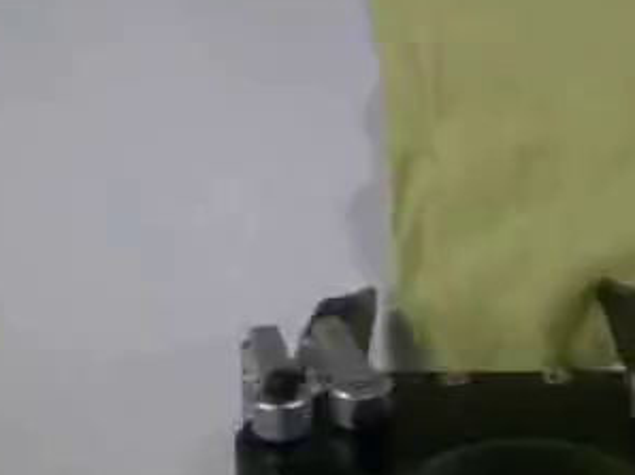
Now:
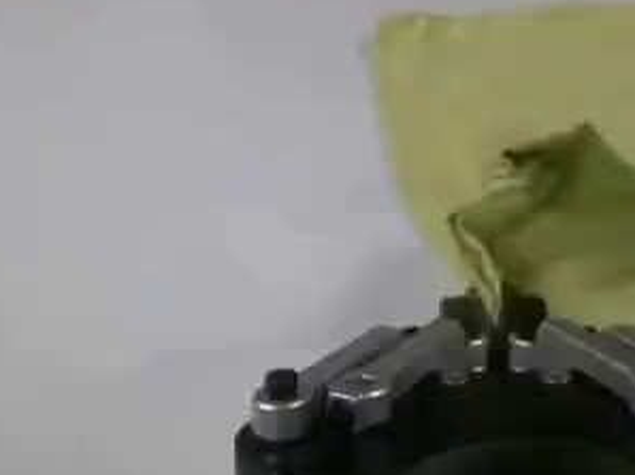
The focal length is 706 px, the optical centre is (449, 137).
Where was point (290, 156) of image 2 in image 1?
[268, 134]
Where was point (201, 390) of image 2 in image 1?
[197, 338]
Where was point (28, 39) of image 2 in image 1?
[17, 45]
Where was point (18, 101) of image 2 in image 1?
[13, 103]
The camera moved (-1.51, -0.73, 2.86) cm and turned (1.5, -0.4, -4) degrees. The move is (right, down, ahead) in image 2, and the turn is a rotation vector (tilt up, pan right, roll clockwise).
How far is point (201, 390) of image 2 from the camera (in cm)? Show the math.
Match in image 1: (197, 338)
Lens distortion: small
Without the rotation = (197, 338) rotated by (-1.5, 0.4, 4) degrees = (187, 340)
Shift in y = 340 - 390 = -50 px
Pixels from centre = 340 - 137 = 203 px
Depth = (focal length * move down - pixels from centre * move ahead) / shift = (706 * (-0.73) - 203 * 2.86) / (-50) = (-515.38 - 580.58) / (-50) = -1095.96 / (-50) = 21.9 cm
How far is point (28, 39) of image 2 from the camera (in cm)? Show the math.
Match in image 1: (17, 45)
Lens distortion: small
Without the rotation = (17, 45) rotated by (-1.5, 0.4, 4) degrees = (32, 35)
Shift in x = 32 - 28 = 4 px, too small to triangulate
Estimated depth: about 43.1 cm
